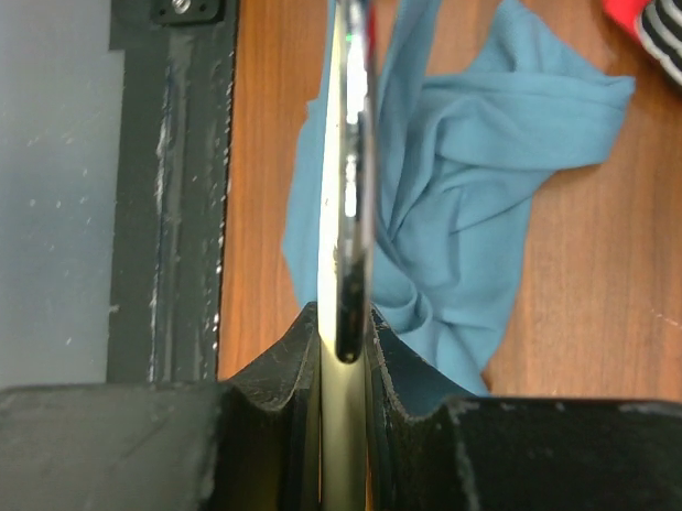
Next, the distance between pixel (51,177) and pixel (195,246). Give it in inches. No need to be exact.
7
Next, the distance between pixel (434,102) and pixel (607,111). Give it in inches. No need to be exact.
4
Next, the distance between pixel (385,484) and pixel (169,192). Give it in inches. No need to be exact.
14
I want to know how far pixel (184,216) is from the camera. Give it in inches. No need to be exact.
15
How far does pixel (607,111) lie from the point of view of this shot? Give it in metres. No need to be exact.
0.26
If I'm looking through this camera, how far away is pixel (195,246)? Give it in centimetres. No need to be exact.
37
